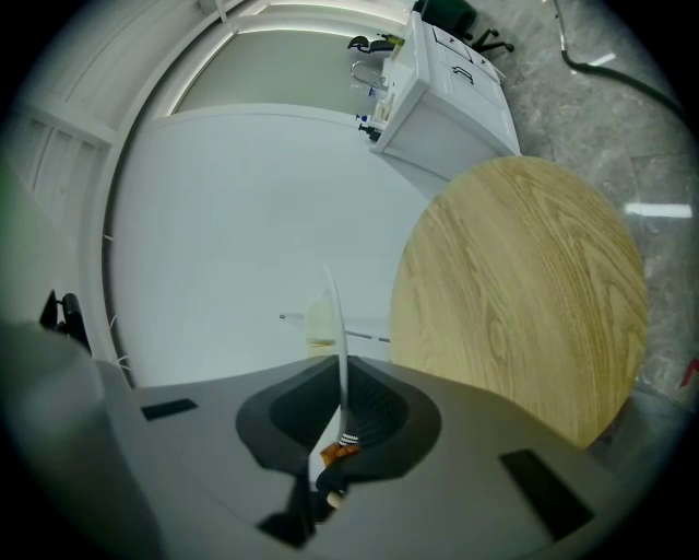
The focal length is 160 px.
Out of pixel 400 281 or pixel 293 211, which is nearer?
pixel 400 281

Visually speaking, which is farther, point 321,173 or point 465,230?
point 321,173

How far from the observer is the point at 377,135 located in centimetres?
68.3

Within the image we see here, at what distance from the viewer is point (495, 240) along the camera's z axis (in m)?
0.186

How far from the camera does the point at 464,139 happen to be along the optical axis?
51.7 cm

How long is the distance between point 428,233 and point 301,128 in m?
0.892

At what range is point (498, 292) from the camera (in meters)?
0.176

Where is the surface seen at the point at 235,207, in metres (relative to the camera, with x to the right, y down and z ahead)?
(-0.575, -0.353, 0.696)

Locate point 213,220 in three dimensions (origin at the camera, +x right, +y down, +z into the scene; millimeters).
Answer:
(-701, -295, 683)

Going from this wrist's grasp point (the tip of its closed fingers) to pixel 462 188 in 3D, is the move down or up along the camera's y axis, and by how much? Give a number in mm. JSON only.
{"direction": "up", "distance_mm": 217}

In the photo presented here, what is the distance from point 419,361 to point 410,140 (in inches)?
35.48

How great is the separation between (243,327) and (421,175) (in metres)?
1.300

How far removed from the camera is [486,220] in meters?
0.200

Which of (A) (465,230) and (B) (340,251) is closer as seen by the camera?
(A) (465,230)

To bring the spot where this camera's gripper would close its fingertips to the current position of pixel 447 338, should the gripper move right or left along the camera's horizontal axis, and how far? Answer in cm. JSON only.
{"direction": "right", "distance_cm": 17.5}

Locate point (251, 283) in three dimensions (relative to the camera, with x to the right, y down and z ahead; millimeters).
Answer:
(-493, 30, 759)

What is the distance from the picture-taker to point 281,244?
2.493ft

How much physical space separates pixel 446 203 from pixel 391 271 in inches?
23.06

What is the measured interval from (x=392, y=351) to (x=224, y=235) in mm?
901

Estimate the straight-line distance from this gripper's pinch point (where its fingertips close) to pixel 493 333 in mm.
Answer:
209

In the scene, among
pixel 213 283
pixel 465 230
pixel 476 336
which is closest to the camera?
pixel 476 336

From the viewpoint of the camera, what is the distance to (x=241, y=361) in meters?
0.791

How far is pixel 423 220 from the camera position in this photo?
38.1cm

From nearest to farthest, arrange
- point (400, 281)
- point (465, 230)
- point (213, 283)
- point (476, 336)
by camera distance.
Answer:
point (476, 336)
point (465, 230)
point (400, 281)
point (213, 283)

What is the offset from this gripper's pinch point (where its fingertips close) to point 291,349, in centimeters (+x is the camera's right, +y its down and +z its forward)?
(-31.4, 33.5, 72.3)

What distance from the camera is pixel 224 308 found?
0.746 metres

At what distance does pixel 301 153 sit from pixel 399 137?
0.486 meters
